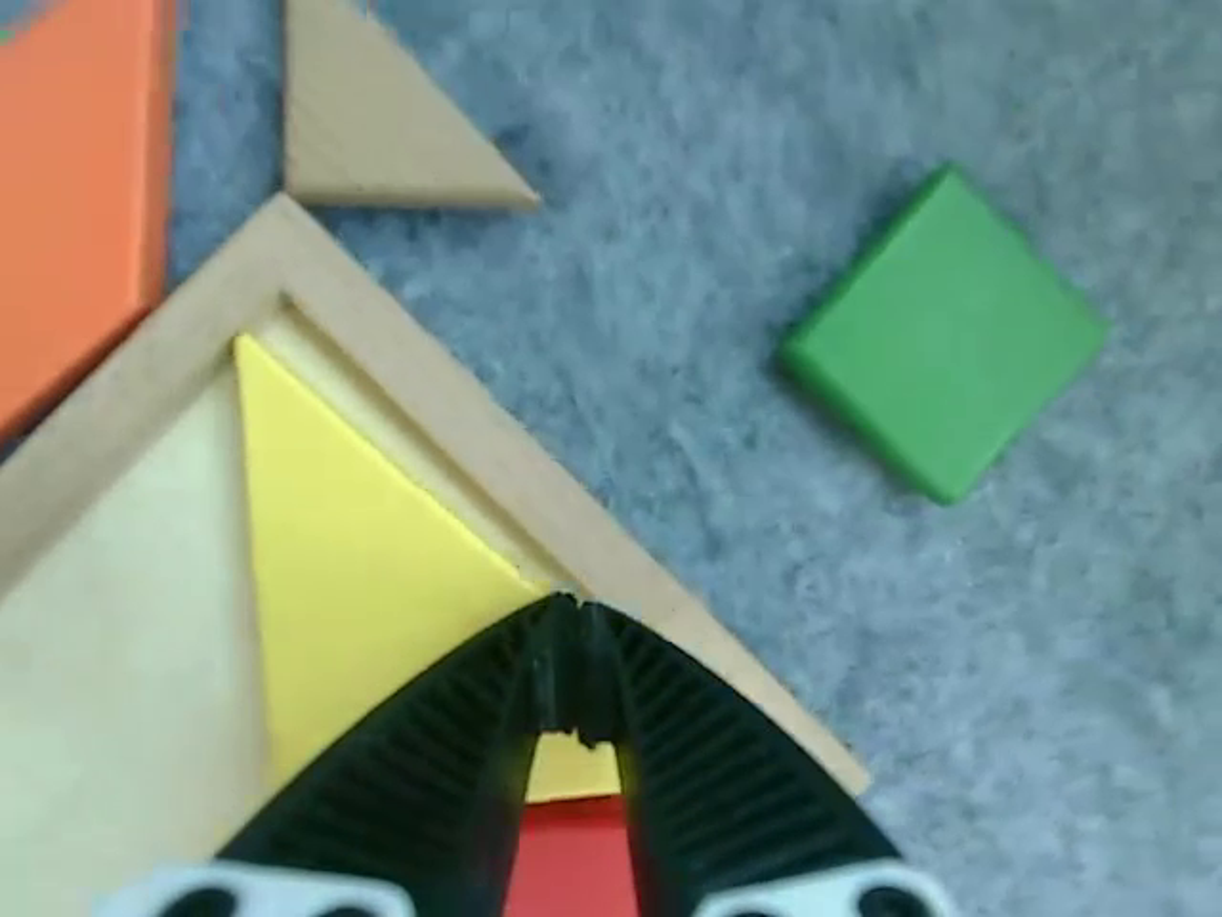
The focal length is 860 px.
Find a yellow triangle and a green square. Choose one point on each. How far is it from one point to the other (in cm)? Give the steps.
Yellow triangle: at (365, 554), depth ~ 11.7 cm
Green square: at (946, 358), depth ~ 12.3 cm
Gap in the image plane ~ 8.6 cm
Depth gap = 12.3 - 11.7 = 0.6 cm
Distance = sqrt(gap in the image plane**2 + depth gap**2) = sqrt(8.6**2 + 0.6**2) = 8.6 cm
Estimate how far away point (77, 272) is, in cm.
11.1
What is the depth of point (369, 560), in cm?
11.7
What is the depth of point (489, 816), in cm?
8.6
